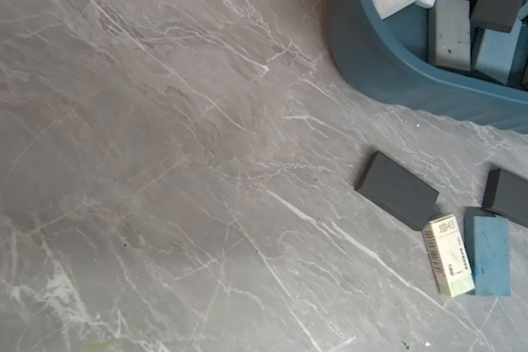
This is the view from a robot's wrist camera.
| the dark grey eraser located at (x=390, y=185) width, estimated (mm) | 26 |
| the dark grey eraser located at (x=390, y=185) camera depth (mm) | 217 |
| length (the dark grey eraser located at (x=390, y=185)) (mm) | 48 |
